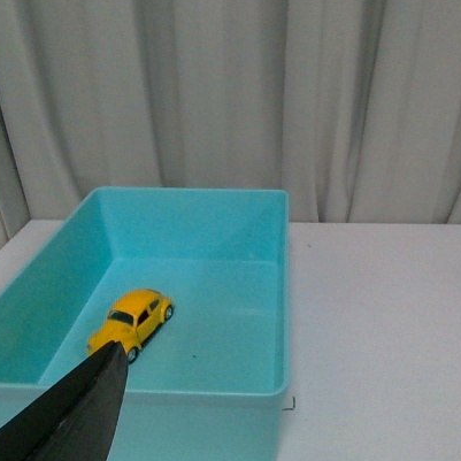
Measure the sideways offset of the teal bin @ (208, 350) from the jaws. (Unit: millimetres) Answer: Left by 63 millimeters.
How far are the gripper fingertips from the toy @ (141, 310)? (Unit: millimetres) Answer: 360 millimeters.
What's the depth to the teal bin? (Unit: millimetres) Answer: 459 millimeters.
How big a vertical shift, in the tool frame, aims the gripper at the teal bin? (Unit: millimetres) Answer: Down by 249 millimeters.
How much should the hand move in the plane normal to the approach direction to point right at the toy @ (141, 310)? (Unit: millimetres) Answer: Left by 124 millimeters, down by 201 millimeters.
